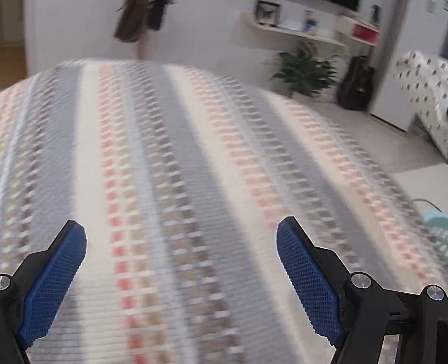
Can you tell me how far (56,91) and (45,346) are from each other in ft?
0.938

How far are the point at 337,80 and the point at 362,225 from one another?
8.095ft

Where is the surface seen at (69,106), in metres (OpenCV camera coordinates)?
(-0.172, -0.081, 0.280)

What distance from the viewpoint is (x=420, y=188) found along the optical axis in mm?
998

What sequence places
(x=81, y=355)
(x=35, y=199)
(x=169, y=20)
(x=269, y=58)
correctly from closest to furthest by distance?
(x=81, y=355) < (x=35, y=199) < (x=169, y=20) < (x=269, y=58)

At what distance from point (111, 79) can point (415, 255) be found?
413mm

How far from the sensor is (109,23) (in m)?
1.391

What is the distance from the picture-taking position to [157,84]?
1.153 feet

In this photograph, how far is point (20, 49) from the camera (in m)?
2.107

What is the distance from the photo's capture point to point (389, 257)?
0.777 ft

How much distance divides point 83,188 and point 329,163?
0.258 m

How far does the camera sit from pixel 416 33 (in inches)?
72.21

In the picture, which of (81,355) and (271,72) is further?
(271,72)

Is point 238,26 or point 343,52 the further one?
point 343,52

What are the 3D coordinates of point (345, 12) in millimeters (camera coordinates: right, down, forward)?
(1045, -1319, 1894)

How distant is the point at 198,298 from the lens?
177mm

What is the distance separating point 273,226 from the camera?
23.6 cm

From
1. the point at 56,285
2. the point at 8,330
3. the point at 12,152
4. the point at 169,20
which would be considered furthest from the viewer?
the point at 169,20

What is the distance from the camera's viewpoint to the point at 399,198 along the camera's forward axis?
301mm

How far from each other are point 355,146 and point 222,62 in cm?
168.8

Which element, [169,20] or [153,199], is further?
[169,20]

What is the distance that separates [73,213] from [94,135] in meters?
0.097

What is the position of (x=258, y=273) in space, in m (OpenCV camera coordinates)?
(0.026, 0.066, 0.202)
